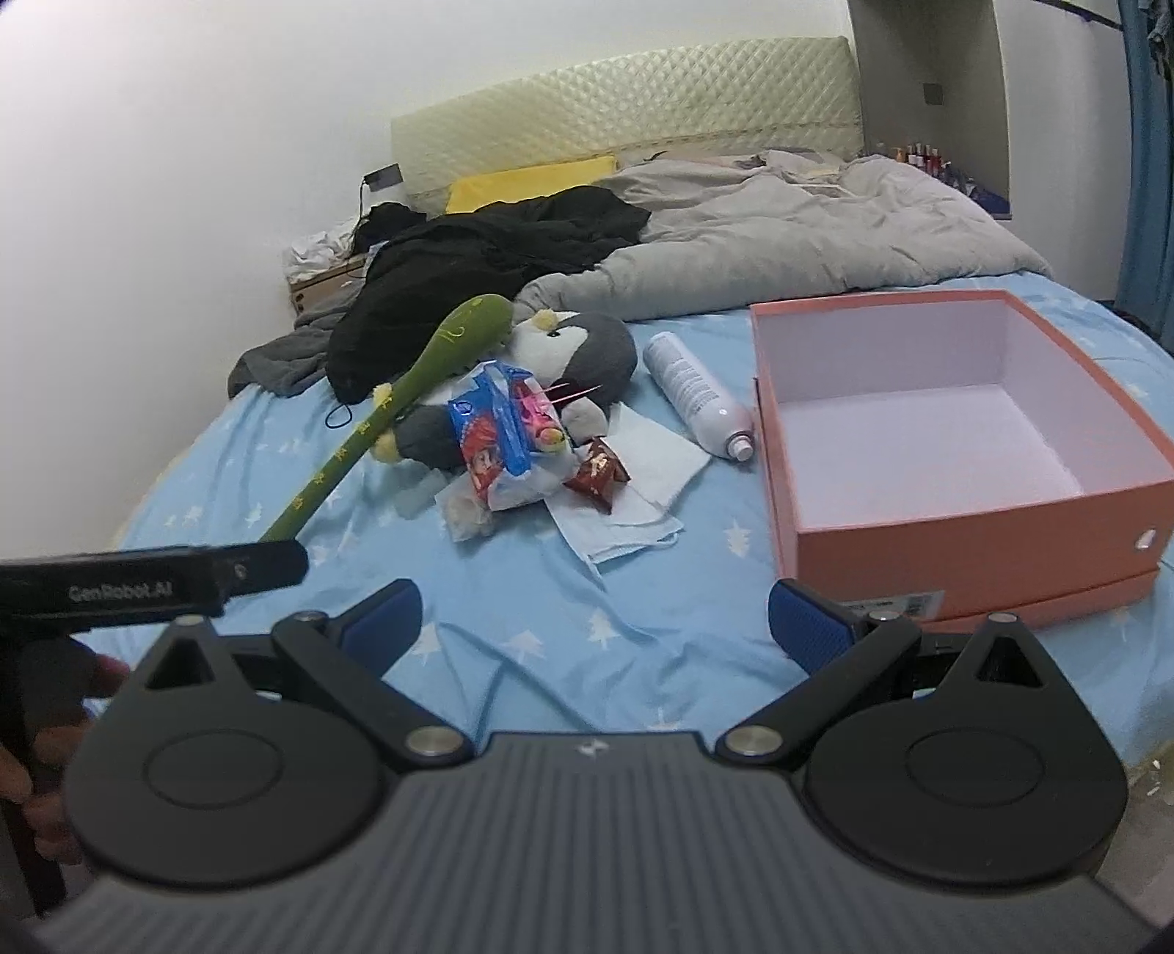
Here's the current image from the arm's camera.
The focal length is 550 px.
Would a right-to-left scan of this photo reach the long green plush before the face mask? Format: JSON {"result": "no"}
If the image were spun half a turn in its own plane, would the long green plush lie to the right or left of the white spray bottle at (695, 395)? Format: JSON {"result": "right"}
